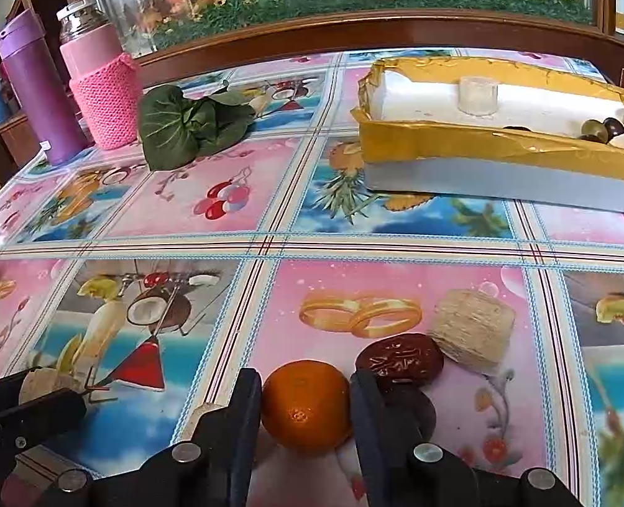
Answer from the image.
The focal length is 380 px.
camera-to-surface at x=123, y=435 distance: 5.4 inches
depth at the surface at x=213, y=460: 2.9 inches
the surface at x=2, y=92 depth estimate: 49.7 inches
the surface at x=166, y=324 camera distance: 7.1 inches
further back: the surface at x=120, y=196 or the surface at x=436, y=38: The surface at x=436, y=38
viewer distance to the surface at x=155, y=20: 43.6 inches
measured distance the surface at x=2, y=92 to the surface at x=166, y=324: 77.0 inches
